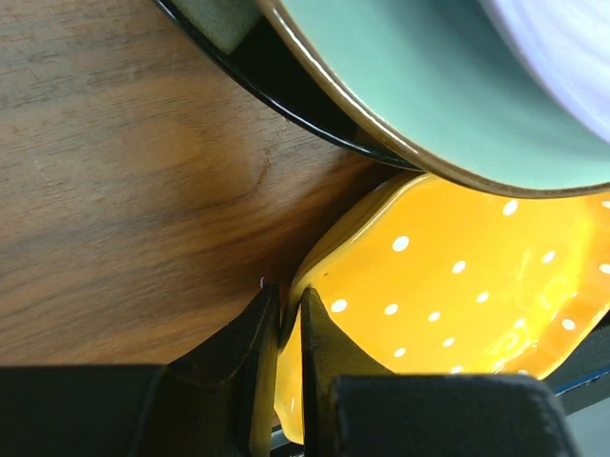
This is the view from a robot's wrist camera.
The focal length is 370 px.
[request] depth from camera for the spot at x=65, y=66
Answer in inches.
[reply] 3.8 inches
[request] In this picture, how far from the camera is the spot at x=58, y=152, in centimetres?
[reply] 10.6 centimetres
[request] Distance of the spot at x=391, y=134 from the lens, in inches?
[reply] 2.5 inches
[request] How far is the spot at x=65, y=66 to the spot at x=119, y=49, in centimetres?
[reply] 1.4 centimetres
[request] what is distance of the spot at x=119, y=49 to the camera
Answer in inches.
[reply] 3.8 inches
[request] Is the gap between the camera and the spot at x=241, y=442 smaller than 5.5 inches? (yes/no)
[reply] yes
